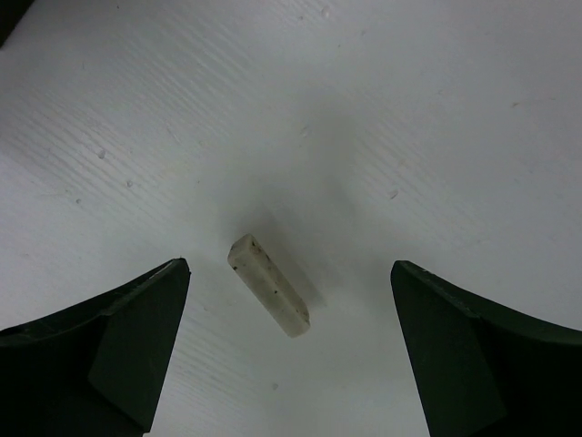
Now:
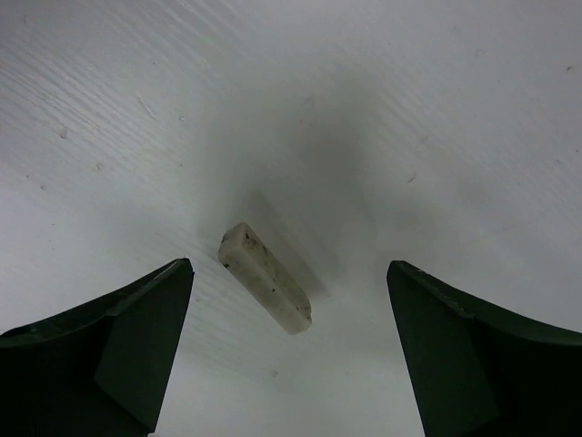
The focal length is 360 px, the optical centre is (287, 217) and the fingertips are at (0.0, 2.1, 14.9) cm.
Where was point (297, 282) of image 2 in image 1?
[296, 292]
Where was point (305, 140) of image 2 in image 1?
[303, 162]
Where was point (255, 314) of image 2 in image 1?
[257, 323]
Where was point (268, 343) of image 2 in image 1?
[269, 353]
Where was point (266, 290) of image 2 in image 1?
[269, 292]
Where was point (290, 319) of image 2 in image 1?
[291, 321]
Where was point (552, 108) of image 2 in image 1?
[505, 136]
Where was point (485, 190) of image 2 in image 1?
[458, 206]
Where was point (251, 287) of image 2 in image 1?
[255, 288]
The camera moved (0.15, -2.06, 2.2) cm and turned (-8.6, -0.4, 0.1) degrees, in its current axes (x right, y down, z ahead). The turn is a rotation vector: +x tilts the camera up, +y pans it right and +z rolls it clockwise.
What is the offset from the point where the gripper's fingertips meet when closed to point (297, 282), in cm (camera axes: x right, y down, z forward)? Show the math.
In image 1: (296, 292)
Lens distortion: small
With the camera's turn undone = (296, 292) rotated by (8.6, 0.4, -0.1) degrees = (298, 237)
Disparity in y = 237 - 282 = -45 px
Pixels from centre = 237 - 217 = 20 px
Depth = (focal length * move down - pixels from centre * move ahead) / disparity = (360 * (-2.06) - 20 * 2.2) / (-45) = (-741.6 - 44) / (-45) = -785.6 / (-45) = 17.5 cm
Right of the camera = (x - centre x) * depth / focal length = (297 - 287) * 17.5 / 360 = 0.5 cm
Down from the camera = (y - centre y) * depth / focal length = (282 - 217) * 17.5 / 360 = 3.2 cm
Offset = (right, down, depth) - fingertips = (0.5, 3.2, 17.5) - (0.0, 2.1, 14.9) = (0.5, 1.1, 2.6) cm
If I closed now, would that point be between the fingertips? no
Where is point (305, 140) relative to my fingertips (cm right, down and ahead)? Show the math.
In image 1: (303, 162)
Lens distortion: small
With the camera's turn undone = (303, 162) rotated by (8.6, 0.4, -0.1) degrees = (306, 105)
Disparity in y = 105 - 140 = -35 px
Pixels from centre = 105 - 217 = -112 px
Depth = (focal length * move down - pixels from centre * move ahead) / disparity = (360 * (-2.06) - (-112) * 2.2) / (-35) = (-741.6 - (-246.4)) / (-35) = -495.2 / (-35) = 14.1 cm
Right of the camera = (x - centre x) * depth / focal length = (305 - 287) * 14.1 / 360 = 0.7 cm
Down from the camera = (y - centre y) * depth / focal length = (140 - 217) * 14.1 / 360 = -3.0 cm
Offset = (right, down, depth) - fingertips = (0.7, -3.0, 14.1) - (0.0, 2.1, 14.9) = (0.7, -5.1, -0.8) cm
If I closed now, would that point be between the fingertips? no
